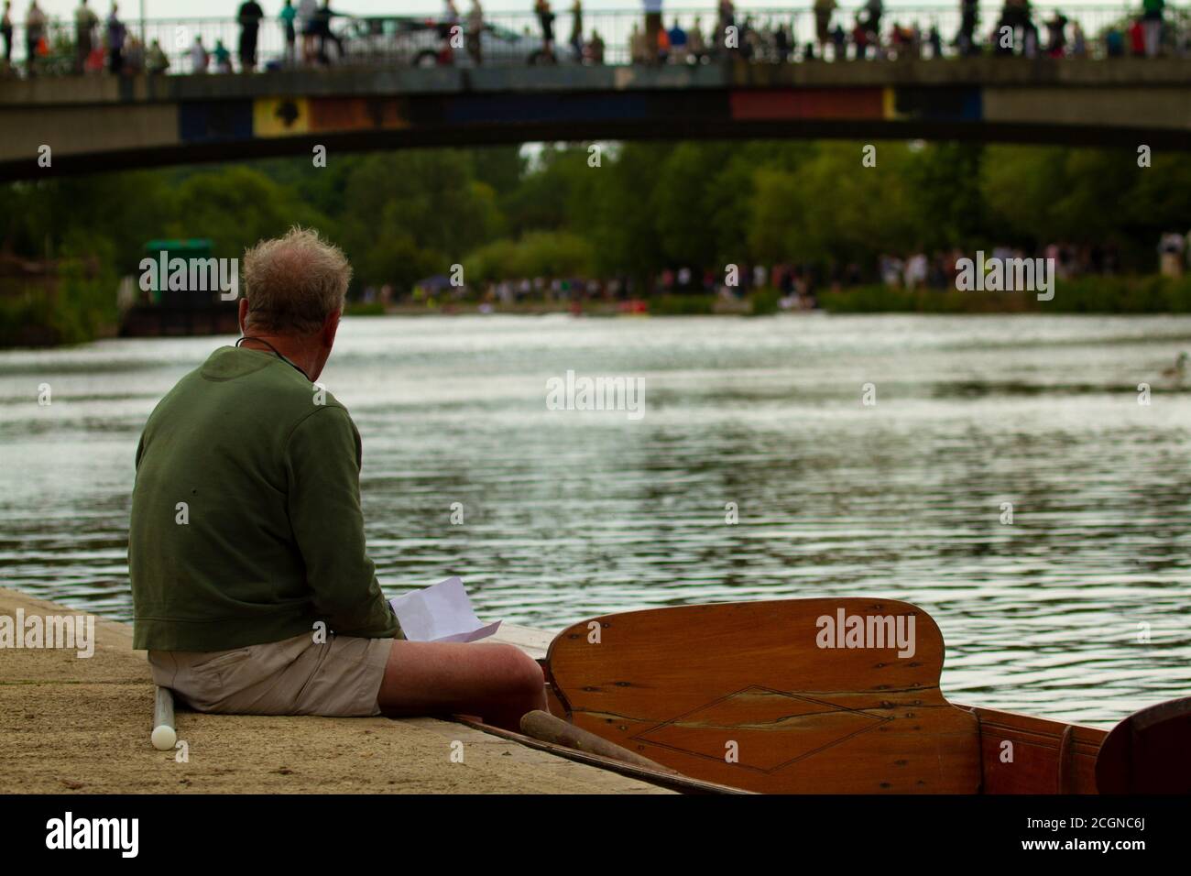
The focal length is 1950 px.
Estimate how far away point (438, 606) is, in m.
6.45
